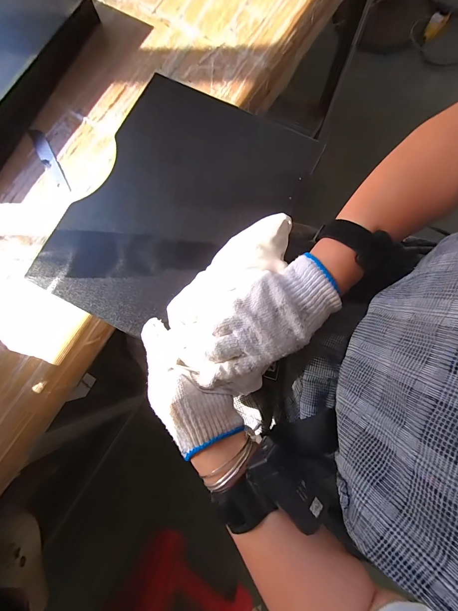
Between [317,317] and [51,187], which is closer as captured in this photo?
[317,317]

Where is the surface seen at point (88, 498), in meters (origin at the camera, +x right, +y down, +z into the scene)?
(-0.502, 0.689, 1.019)

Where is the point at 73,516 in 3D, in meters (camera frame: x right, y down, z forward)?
(-0.508, 0.690, 0.932)

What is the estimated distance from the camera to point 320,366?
288 millimetres

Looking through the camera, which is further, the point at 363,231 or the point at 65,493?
the point at 65,493

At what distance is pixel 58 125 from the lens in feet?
1.205

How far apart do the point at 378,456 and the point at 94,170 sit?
405 mm

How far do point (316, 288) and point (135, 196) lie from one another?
23.0 centimetres

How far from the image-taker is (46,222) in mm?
343

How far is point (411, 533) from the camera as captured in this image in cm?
14.4

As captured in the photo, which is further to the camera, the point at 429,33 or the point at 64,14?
the point at 429,33

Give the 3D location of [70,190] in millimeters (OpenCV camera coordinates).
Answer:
(-195, -140, 350)

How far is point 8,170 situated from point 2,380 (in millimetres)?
258

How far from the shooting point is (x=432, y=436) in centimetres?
14.9

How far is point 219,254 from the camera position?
29.9cm

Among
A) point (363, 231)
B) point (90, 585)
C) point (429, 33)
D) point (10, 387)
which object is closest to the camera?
point (363, 231)

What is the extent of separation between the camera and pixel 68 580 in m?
0.766

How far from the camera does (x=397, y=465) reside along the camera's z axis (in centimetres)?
16.3

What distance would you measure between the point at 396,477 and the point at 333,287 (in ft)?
0.497

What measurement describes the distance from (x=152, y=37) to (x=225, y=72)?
0.118m

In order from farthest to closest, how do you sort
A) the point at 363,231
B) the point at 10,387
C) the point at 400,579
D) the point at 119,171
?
the point at 119,171 → the point at 10,387 → the point at 363,231 → the point at 400,579

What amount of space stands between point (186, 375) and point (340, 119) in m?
1.192

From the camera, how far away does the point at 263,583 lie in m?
0.227
